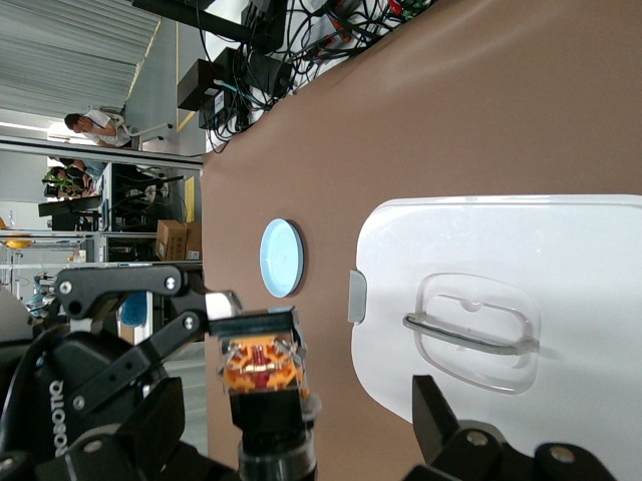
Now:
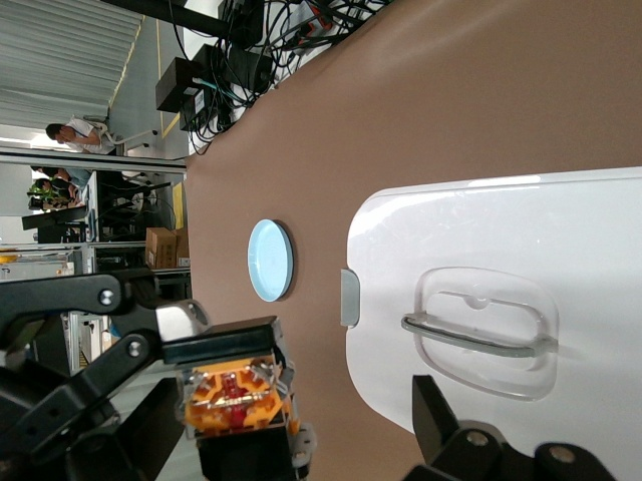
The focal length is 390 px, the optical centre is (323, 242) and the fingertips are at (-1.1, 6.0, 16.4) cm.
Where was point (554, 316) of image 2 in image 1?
[537, 320]
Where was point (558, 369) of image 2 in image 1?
[538, 367]
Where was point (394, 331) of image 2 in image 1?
[396, 328]
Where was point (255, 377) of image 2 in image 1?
[277, 351]
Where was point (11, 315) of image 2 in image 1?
[100, 292]
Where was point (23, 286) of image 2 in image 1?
[109, 271]
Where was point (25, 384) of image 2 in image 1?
[104, 345]
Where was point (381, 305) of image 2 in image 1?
[386, 304]
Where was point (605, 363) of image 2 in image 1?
[578, 363]
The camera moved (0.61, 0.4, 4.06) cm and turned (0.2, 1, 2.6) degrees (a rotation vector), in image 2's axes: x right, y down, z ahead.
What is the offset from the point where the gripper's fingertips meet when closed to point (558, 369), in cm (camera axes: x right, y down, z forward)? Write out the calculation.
In image 1: (538, 367)
Lens distortion: small
With the camera's turn undone = (538, 367) rotated by (-0.2, -1, -2.6) degrees = (535, 358)
Shift in x = 535 - 558 = -23 px
Pixels from centre = 535 - 323 = 212 px
Depth = (focal length × move right - pixels from centre × move ahead) / shift = (390 × 0.61 - 212 × 4.06) / (-23) = (237.9 - 860.72) / (-23) = -622.82 / (-23) = 27.1 cm
Right of the camera ≈ 16.5 cm
Down from the camera ≈ 9.0 cm
Offset = (right, down, depth) - fingertips = (16.5, 9.0, 27.1) - (-1.1, 6.0, 16.4) = (17.6, 3.0, 10.7) cm
Between the fingers? no
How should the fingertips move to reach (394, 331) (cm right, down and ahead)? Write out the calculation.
In image 1: (396, 328)
Lens distortion: small
With the camera's turn undone = (396, 328) rotated by (-0.2, -1, -2.6) degrees = (393, 326)
Shift in y = 326 - 331 = -5 px, too small to triangulate
Depth by eye ≈ 38.4 cm
Right of the camera = (x - centre x) × depth / focal length = (394 - 323) × 38.4 / 390 = 7.0 cm
Down from the camera = (y - centre y) × depth / focal length = (331 - 242) × 38.4 / 390 = 8.8 cm
Offset = (right, down, depth) - fingertips = (7.0, 8.8, 38.4) - (-1.1, 6.0, 16.4) = (8.1, 2.8, 22.0) cm
Between the fingers? no
